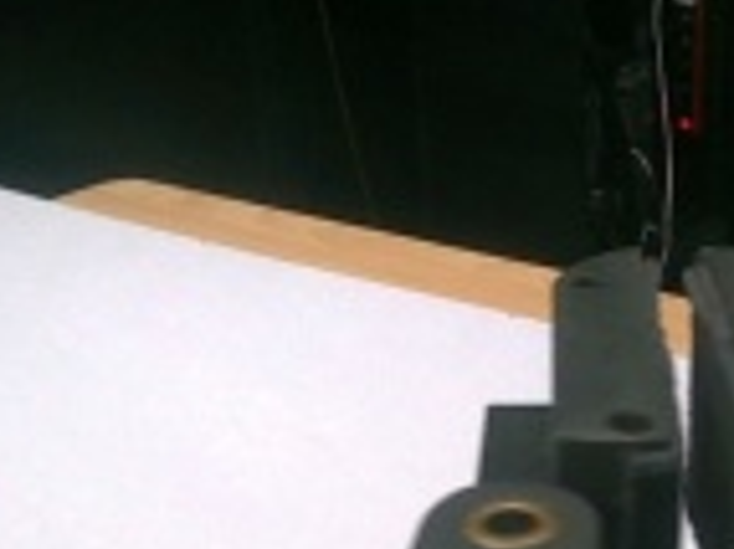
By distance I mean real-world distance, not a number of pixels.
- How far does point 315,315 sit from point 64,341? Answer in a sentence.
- That's roughly 4.4 in.
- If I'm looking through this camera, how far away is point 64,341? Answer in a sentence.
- It's about 20.7 in away.
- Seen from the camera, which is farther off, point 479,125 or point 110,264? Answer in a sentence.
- Point 479,125 is farther.
